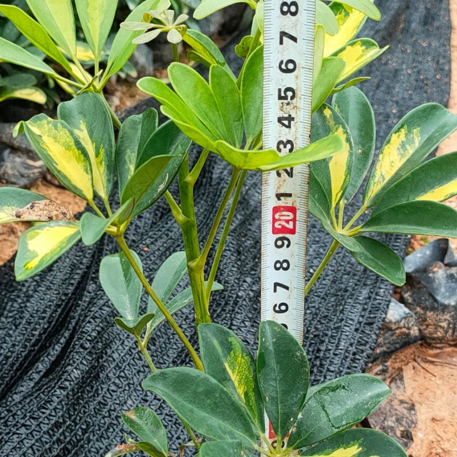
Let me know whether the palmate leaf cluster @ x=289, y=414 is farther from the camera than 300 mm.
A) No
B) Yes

B) Yes

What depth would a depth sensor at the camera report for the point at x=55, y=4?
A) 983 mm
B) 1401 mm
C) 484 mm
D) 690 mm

C) 484 mm

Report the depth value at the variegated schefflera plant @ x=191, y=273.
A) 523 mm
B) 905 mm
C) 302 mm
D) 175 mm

A) 523 mm

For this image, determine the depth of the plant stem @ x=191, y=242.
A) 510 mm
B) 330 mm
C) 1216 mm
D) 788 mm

A) 510 mm

